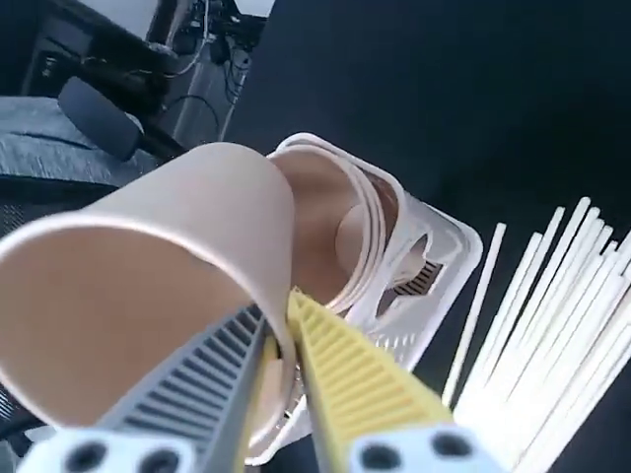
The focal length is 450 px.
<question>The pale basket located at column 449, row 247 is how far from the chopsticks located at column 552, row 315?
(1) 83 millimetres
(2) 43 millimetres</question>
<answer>1</answer>
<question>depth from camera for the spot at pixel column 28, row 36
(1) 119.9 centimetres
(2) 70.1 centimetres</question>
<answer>1</answer>
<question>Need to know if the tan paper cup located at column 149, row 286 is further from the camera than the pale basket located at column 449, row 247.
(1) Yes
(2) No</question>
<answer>2</answer>
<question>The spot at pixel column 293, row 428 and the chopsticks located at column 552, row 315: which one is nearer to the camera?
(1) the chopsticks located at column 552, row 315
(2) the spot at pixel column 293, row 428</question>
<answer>2</answer>
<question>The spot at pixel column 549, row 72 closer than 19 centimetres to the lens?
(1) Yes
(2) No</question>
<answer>2</answer>
